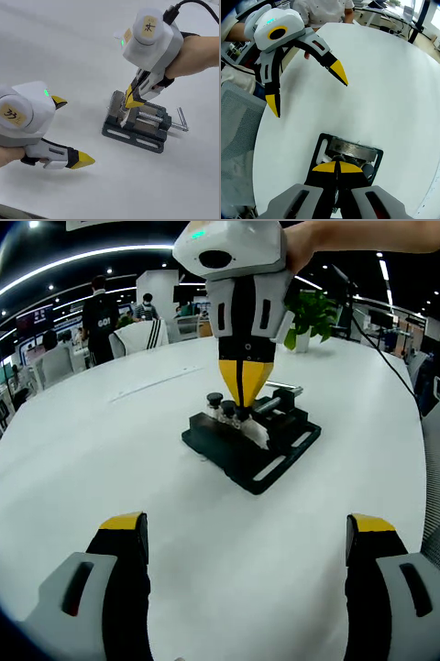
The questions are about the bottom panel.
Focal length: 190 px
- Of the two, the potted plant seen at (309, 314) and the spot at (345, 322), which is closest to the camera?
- the potted plant seen at (309, 314)
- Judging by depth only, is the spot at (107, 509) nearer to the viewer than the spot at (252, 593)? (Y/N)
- N
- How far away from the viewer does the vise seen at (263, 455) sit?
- approx. 207mm
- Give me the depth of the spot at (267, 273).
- approx. 107mm
